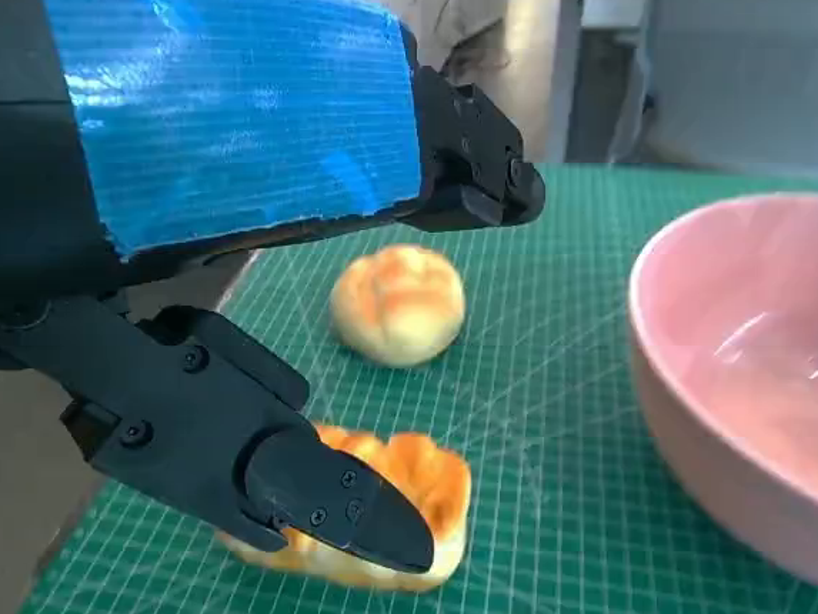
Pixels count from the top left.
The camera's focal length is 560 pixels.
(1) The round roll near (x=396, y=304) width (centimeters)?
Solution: 7.8 cm
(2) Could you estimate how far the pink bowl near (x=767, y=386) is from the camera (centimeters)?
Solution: 28.6 cm
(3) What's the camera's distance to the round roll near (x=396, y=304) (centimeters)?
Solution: 30.9 cm
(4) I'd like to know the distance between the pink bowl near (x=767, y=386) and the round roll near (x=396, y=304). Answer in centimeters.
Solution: 19.8 cm
